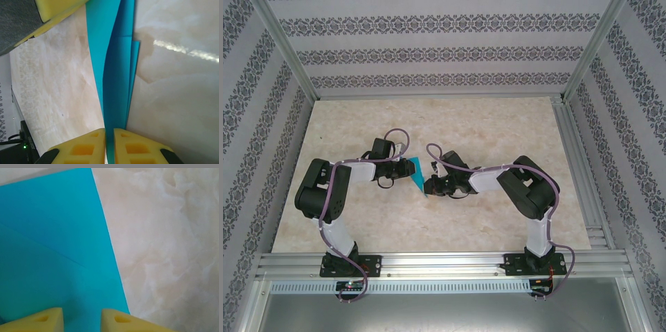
left or right the paper at x=28, y=248 = left
